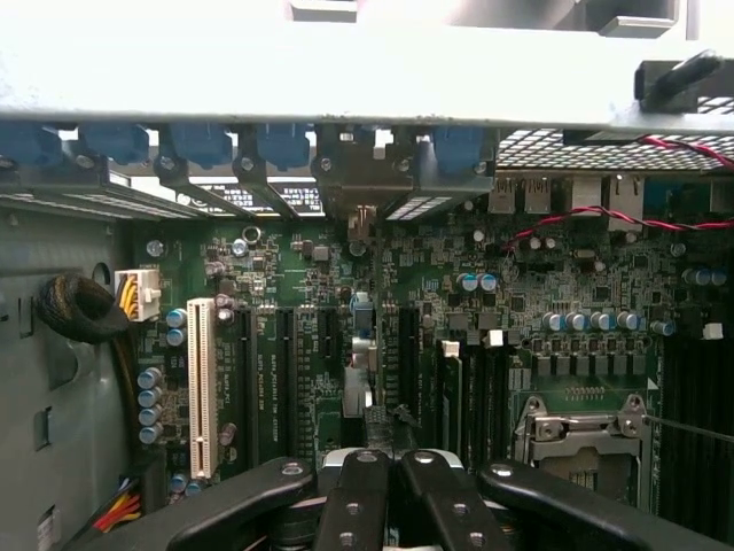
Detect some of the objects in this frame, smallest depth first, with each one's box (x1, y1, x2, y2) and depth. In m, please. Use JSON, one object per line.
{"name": "blue plastic clip", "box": [0, 122, 63, 168], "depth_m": 0.104}
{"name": "blue plastic clip", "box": [78, 123, 149, 165], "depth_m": 0.106}
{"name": "blue plastic clip", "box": [170, 123, 233, 170], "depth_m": 0.107}
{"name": "blue plastic clip", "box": [432, 126, 485, 174], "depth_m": 0.109}
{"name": "blue plastic clip", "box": [257, 124, 310, 171], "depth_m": 0.109}
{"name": "black cable bundle", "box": [37, 273, 130, 344], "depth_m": 0.163}
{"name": "white power connector", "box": [115, 269, 162, 321], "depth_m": 0.206}
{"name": "white PCI slot", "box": [187, 298, 218, 479], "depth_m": 0.212}
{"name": "blue capacitor", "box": [138, 387, 162, 408], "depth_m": 0.218}
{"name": "blue capacitor", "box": [139, 424, 163, 444], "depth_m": 0.218}
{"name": "blue capacitor", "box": [139, 404, 163, 426], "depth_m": 0.218}
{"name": "blue capacitor", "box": [136, 367, 163, 389], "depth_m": 0.219}
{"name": "blue capacitor", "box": [166, 328, 186, 347], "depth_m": 0.219}
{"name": "blue capacitor", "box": [165, 308, 187, 328], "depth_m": 0.219}
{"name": "blue capacitor", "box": [170, 473, 189, 494], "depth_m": 0.222}
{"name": "black memory slot", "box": [236, 308, 260, 468], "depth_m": 0.222}
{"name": "blue capacitor", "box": [185, 479, 206, 497], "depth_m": 0.223}
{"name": "blue capacitor", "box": [479, 273, 498, 293], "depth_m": 0.226}
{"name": "black memory slot", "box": [398, 306, 420, 416], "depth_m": 0.227}
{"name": "black memory slot", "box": [275, 308, 298, 457], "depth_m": 0.228}

